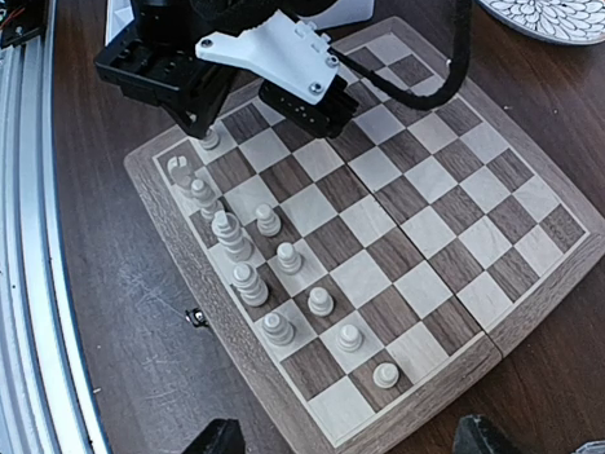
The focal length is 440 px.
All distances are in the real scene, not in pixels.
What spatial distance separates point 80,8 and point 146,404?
47.2 centimetres

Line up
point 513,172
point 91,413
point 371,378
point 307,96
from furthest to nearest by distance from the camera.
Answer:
point 513,172, point 91,413, point 371,378, point 307,96

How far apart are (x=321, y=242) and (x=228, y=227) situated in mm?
64

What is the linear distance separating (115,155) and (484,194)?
0.31 meters

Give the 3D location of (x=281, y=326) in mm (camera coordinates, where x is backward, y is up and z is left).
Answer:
(-272, -62, 14)

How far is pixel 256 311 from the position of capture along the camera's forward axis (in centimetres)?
28.2

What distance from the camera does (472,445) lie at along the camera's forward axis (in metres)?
0.08

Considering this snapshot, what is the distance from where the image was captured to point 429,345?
0.26 m

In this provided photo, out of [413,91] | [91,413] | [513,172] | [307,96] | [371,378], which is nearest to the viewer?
[307,96]

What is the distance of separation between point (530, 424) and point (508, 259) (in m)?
0.12

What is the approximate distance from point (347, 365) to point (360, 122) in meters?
0.18

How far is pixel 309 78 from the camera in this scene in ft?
0.75

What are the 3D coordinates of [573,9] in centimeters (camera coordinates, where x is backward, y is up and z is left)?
(-41.0, 26.0, -32.1)

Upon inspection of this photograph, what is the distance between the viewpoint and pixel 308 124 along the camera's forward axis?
0.25 meters

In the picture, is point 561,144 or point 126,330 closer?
point 126,330

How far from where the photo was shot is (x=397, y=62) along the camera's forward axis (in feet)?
1.18

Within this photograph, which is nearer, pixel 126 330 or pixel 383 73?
pixel 126 330

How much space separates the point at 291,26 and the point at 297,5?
0.09 metres

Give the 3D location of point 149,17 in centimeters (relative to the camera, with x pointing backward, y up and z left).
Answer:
(-20.3, 10.8, 8.2)

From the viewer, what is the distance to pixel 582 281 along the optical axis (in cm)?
29.6

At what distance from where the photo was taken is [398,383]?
0.26 metres

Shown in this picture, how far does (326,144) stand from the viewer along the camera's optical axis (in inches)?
12.91

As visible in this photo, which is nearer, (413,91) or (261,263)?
(261,263)
